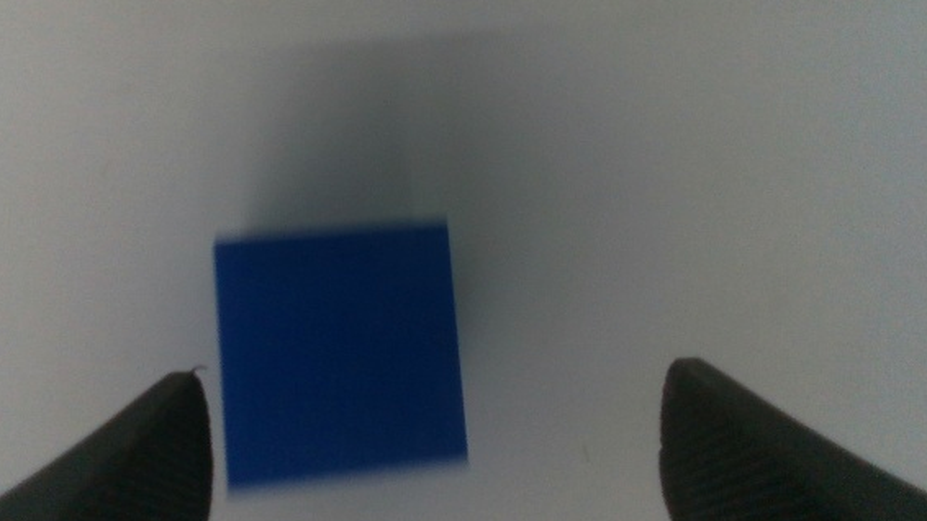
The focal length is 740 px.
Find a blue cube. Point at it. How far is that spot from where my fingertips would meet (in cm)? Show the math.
Where the fingertips would meet: at (440, 413), depth ≈ 11.9 cm
Blue cube: at (341, 346), depth ≈ 15.8 cm
Ahead = object depth - fingertip depth = 15.8 - 11.9 = 3.9 cm
Right of the fingertips ≈ -2.0 cm
Down from the fingertips ≈ -0.5 cm
Distance = √(ahead² + right² + down²) = √(3.9² + (-2.0)² + (-0.5)²) = 4.4 cm
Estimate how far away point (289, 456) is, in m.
0.156
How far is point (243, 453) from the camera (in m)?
0.156
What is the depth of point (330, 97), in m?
0.211
